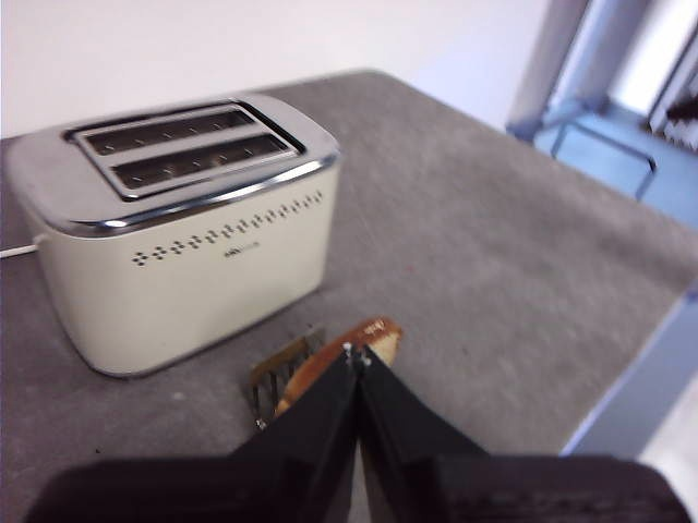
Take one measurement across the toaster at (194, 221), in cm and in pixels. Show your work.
True size: about 21.4 cm
Endpoints: (154, 110), (234, 332)
Apparent size = sqrt((234 - 154)^2 + (332 - 110)^2) = 236 px
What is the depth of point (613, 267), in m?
0.68
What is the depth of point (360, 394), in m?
0.11
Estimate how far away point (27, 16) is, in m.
0.64
